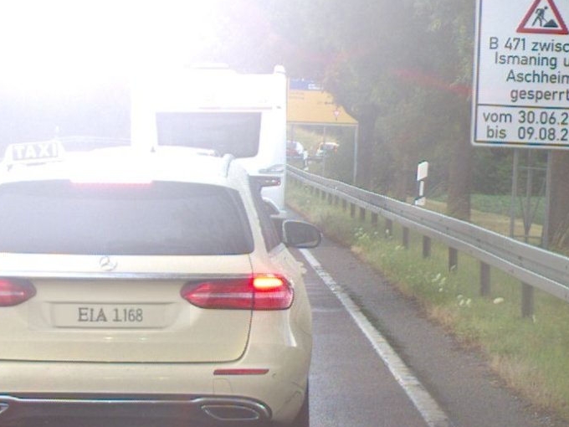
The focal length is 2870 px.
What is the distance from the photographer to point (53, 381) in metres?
12.4

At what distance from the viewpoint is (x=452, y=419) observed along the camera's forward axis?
16.0 m

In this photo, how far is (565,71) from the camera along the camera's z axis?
1663 inches

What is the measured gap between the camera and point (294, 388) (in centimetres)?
1244

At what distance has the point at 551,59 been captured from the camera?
42.3 metres

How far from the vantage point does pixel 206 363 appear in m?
12.5

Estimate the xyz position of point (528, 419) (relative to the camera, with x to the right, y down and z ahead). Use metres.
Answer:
(1.36, 1.14, 16.00)

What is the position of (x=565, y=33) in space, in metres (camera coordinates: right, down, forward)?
(4.14, -2.63, 42.24)

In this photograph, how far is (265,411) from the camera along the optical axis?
1242 centimetres

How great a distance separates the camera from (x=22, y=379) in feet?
40.2

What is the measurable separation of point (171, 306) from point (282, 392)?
2.03 feet

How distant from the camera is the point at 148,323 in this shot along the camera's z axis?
40.7 feet

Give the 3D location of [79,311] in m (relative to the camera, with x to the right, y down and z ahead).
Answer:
(-0.89, 0.43, 12.48)

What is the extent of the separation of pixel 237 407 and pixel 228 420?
8 centimetres

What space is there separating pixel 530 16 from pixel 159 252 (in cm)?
3029
